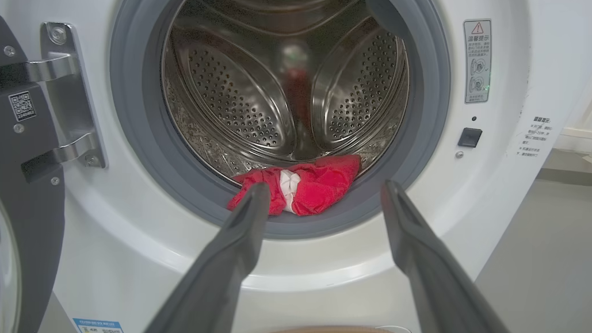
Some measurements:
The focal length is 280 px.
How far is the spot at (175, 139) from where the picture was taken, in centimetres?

35.1cm.

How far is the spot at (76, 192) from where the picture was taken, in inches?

12.5in.

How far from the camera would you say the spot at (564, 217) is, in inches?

38.2in.

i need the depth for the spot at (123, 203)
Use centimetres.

33.9cm.

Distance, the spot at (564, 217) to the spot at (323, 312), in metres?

1.152m.

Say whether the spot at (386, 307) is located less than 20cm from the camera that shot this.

Nope.

